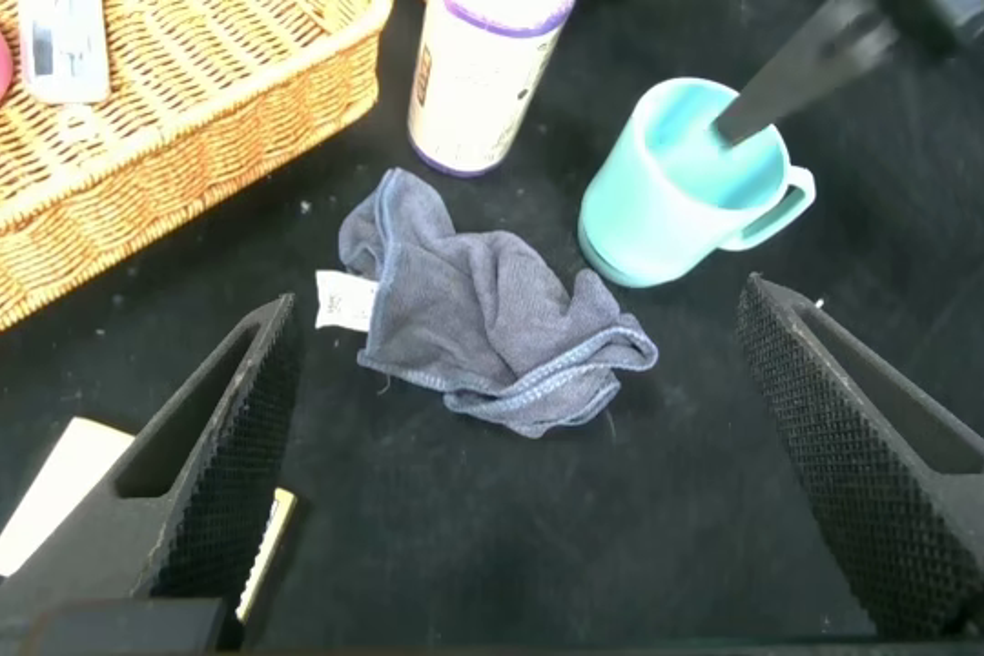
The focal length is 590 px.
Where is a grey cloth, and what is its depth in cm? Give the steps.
Location: (481, 334)
Endpoints: (340, 244), (616, 393)
Size in the image = sqrt((616 - 340)^2 + (393 - 244)^2) = 314 px
Actual size ≈ 15.5 cm
Depth = focal length * actual size / size in the image = 590 * 15.5 / 314 = 29.1 cm
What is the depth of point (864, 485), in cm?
8.5
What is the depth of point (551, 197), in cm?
35.2
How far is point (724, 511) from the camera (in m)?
0.301
